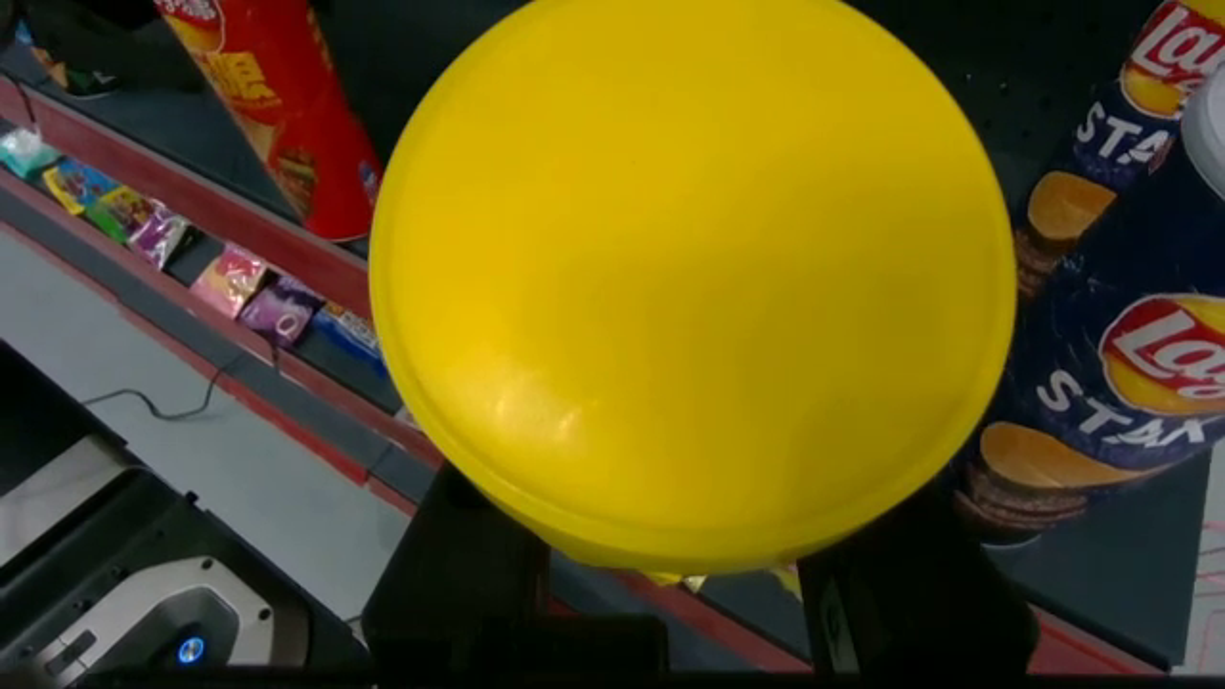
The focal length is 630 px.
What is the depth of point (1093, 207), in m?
0.273
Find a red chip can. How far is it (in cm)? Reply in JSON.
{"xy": [253, 39], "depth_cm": 28.7}
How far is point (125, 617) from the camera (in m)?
0.414
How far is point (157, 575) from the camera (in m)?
0.427
